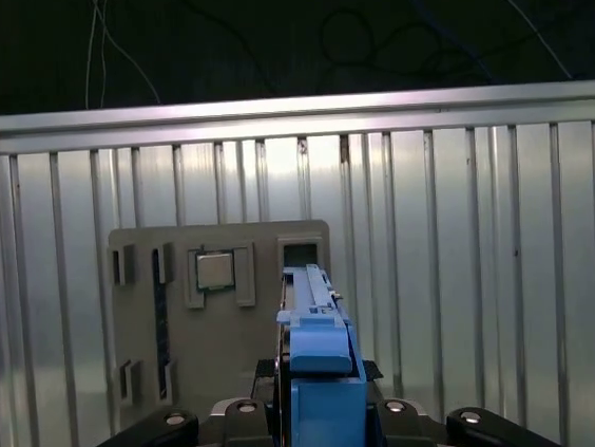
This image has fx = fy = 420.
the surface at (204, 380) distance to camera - 0.396 metres.
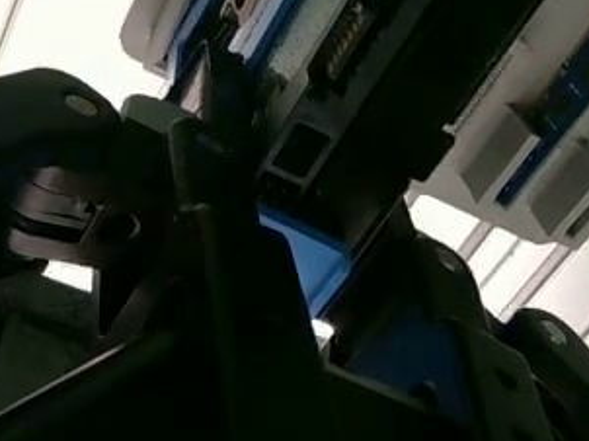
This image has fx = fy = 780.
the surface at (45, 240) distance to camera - 0.105 metres.
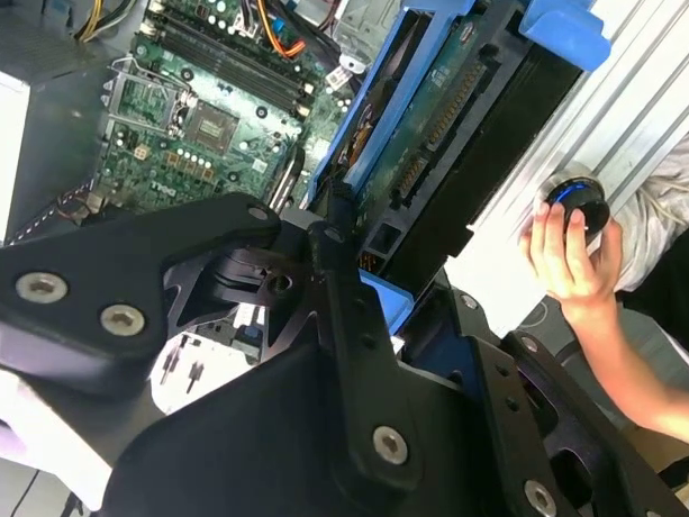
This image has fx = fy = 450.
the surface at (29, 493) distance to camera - 1.227 metres.
